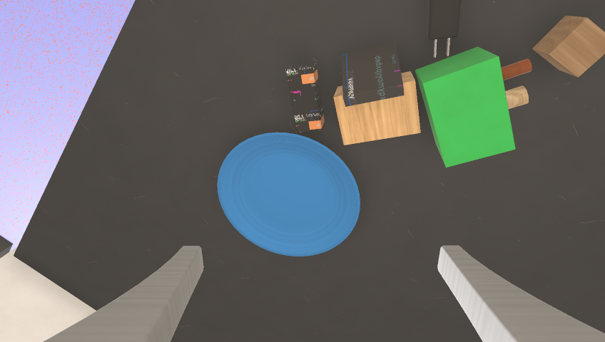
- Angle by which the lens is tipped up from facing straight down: 30°
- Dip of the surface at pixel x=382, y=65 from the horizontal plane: 63°
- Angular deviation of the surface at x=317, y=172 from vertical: 90°
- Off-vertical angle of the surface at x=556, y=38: 0°
